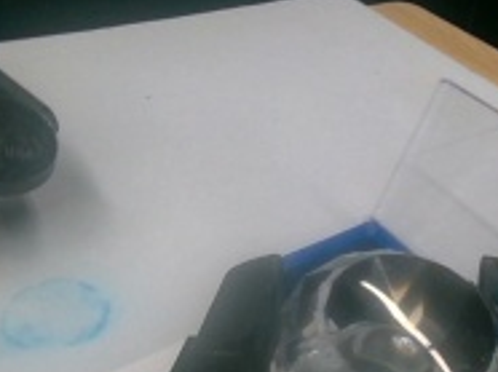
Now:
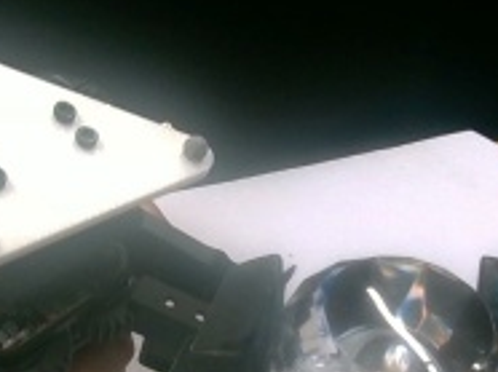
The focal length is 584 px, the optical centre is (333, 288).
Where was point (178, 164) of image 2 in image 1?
out of view
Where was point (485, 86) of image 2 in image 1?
out of view
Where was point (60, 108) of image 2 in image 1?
out of view
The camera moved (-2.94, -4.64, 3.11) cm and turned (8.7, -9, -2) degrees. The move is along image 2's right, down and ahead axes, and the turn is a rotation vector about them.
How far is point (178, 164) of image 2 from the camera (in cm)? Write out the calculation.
Same point in image 1: out of view, so can't triangulate
Estimated depth ≈ 13.4 cm
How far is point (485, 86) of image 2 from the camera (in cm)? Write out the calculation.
Same point in image 1: out of view, so can't triangulate
Estimated depth ≈ 125.7 cm
